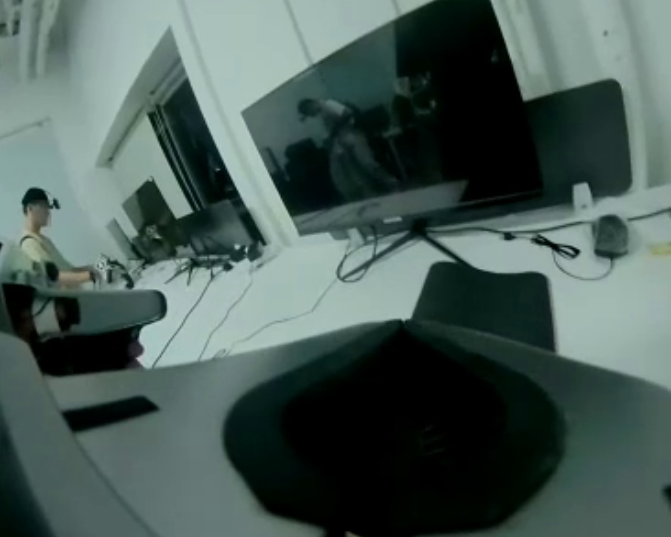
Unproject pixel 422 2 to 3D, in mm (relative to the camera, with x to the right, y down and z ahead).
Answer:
(171, -605, 424)

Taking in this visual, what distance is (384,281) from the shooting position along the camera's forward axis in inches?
24.36

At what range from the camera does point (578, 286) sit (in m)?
0.33

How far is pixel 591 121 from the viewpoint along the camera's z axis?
1.046 feet

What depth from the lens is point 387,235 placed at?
2.412ft

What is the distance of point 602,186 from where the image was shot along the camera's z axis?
0.38 meters

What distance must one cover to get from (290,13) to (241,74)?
0.982 feet

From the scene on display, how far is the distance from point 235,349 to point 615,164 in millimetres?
920

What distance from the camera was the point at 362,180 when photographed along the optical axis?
0.57 metres

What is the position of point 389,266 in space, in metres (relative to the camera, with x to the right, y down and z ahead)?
(0.126, -0.002, 0.656)

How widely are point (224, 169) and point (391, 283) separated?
4.672ft

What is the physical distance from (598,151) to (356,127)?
49.5 centimetres

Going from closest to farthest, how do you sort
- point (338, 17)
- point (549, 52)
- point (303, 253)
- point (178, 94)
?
1. point (549, 52)
2. point (338, 17)
3. point (303, 253)
4. point (178, 94)

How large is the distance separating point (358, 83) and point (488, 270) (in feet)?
1.42

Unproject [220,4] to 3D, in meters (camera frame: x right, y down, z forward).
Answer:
(-0.473, -0.866, 0.692)

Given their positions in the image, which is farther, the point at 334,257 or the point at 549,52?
the point at 334,257

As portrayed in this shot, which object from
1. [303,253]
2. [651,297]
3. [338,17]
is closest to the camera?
[651,297]

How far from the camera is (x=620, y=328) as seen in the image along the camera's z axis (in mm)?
248

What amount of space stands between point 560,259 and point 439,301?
0.23 meters

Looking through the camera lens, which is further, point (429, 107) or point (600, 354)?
point (429, 107)

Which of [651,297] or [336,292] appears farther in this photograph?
[336,292]

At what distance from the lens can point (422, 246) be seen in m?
0.65

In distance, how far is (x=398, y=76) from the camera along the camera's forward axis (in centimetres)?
38.0
